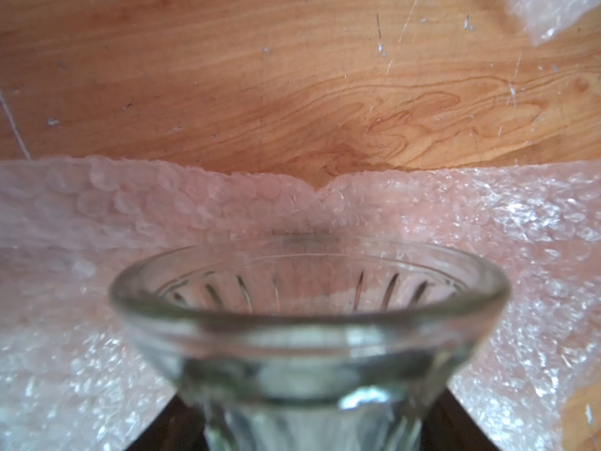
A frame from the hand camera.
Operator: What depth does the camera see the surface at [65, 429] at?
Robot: Looks like 12.1 centimeters.
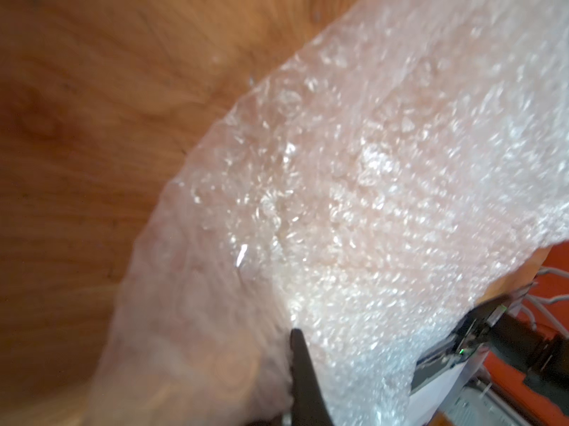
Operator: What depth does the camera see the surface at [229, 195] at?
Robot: Looks like 7.7 centimeters.
